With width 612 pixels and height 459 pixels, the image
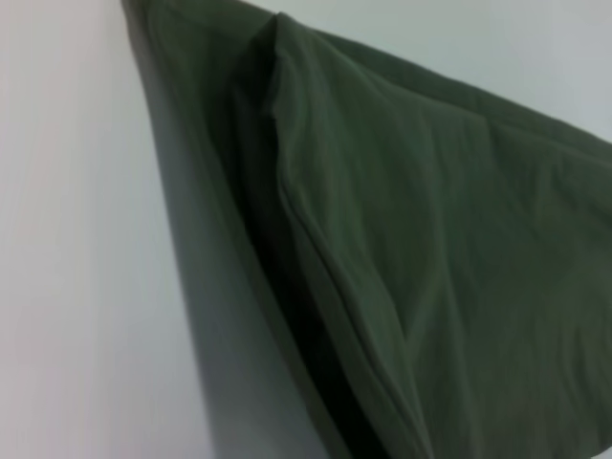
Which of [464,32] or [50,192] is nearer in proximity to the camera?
[50,192]

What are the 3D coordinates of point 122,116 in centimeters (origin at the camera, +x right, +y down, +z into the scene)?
(-6.3, -4.2, 20.8)

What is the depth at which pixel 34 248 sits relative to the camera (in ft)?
0.576

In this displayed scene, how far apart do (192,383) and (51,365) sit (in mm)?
47

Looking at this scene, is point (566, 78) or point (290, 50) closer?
point (290, 50)

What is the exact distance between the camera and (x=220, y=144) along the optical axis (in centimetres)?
23.3

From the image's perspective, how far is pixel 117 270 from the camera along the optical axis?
0.627 feet

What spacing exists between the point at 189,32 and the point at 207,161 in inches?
2.17

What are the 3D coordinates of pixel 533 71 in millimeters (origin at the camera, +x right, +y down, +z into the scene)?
(185, -129, 466)

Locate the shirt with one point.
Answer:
(430, 240)

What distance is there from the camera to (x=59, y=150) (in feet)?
0.619

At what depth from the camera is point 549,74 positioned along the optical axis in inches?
19.25

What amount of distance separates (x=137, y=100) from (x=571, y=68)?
0.447m

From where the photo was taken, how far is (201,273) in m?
0.212

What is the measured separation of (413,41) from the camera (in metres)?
0.353

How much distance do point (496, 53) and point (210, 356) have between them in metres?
0.335

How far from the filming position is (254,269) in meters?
0.228

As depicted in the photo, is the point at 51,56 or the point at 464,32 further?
the point at 464,32
